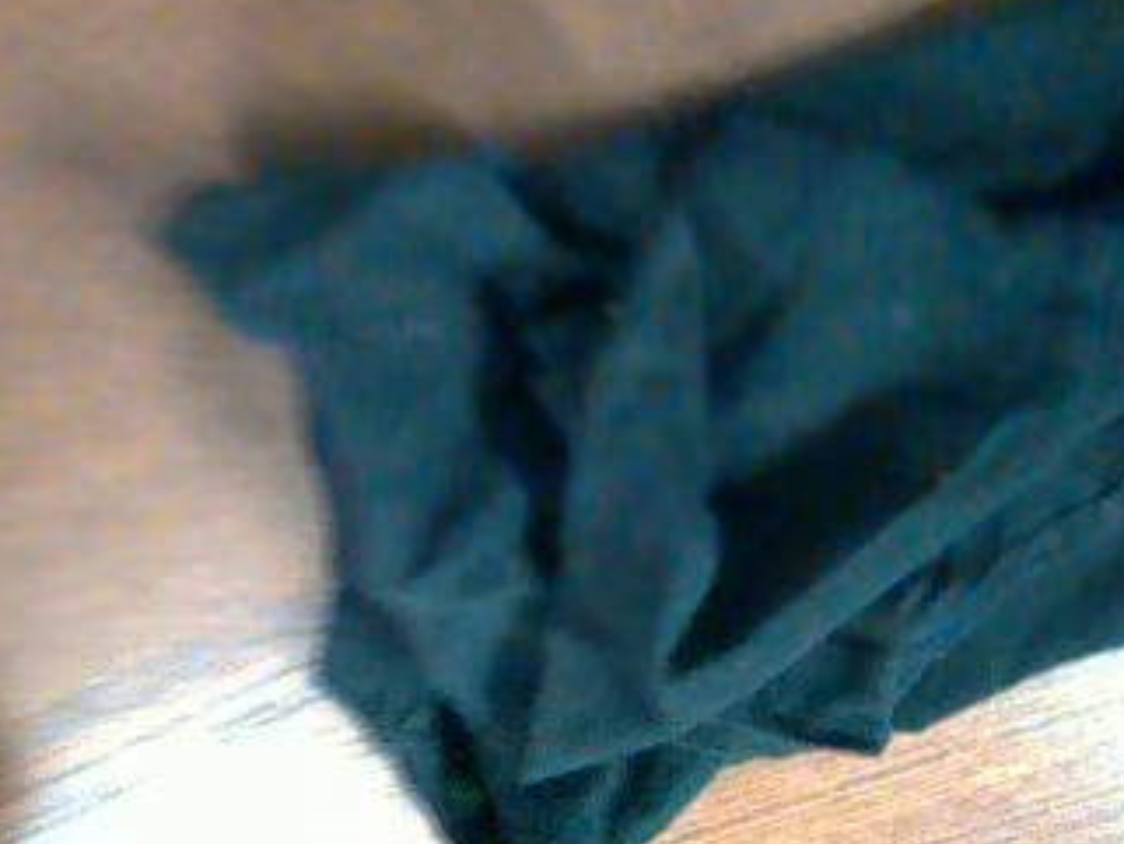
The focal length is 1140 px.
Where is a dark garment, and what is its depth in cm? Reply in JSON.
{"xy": [873, 393], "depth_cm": 22.8}
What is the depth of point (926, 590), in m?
0.244
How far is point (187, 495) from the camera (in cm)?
27.8
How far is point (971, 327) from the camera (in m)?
0.223
